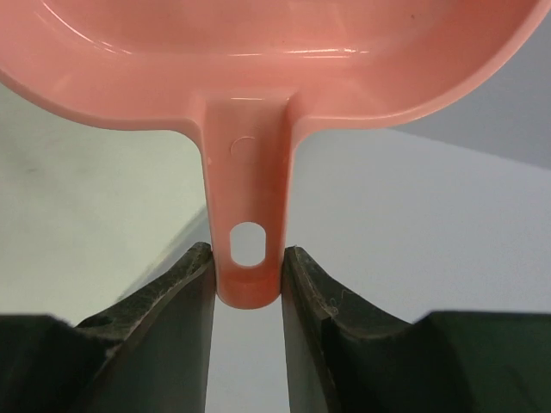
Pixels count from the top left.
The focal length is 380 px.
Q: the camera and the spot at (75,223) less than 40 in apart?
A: Yes
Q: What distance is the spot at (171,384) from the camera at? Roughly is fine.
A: Maybe 3 in.
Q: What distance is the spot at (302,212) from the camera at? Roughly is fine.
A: Roughly 23 in from the viewpoint.
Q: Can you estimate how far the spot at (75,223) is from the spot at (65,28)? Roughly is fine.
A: It's about 15 in.
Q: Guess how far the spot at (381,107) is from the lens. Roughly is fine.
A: Depth: 4 in.
